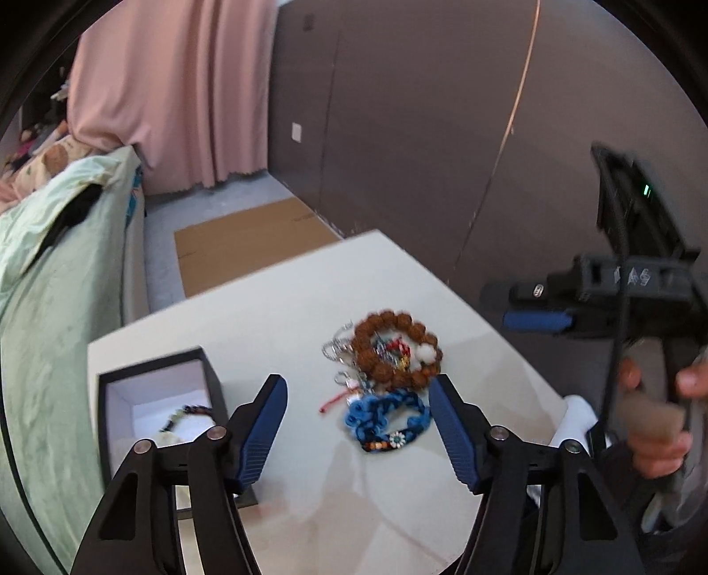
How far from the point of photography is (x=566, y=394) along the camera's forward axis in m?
0.533

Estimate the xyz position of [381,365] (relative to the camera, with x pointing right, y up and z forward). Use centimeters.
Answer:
(2.2, -5.0, 23.0)

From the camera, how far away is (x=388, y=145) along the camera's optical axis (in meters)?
0.749

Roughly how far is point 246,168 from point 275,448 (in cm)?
167.3

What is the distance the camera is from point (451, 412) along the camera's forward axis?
3.45 inches

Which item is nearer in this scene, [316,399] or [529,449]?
[529,449]

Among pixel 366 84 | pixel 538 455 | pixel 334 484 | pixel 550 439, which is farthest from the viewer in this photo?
pixel 366 84

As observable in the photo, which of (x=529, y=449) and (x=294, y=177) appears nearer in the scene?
(x=529, y=449)

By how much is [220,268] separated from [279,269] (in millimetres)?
765

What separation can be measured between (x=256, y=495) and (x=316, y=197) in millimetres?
1254

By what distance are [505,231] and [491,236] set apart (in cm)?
4.5

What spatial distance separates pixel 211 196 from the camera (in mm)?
1343

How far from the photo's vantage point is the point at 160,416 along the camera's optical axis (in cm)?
18.3

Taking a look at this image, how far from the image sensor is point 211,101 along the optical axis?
980 millimetres

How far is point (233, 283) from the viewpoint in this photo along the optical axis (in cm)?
30.6

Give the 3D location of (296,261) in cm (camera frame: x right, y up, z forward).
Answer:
(-7.7, 6.0, 34.4)

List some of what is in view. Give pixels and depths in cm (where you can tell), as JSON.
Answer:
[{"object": "white bench", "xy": [283, 305], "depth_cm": 29.3}, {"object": "dark beaded bracelet", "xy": [187, 412]}, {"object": "dark wall", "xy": [442, 133], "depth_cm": 58.3}, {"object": "open black box", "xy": [208, 367], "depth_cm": 18.4}, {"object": "blue knotted bracelet", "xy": [386, 414]}, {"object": "brown bead bracelet", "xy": [398, 350]}]

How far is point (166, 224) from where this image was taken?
112.2 centimetres
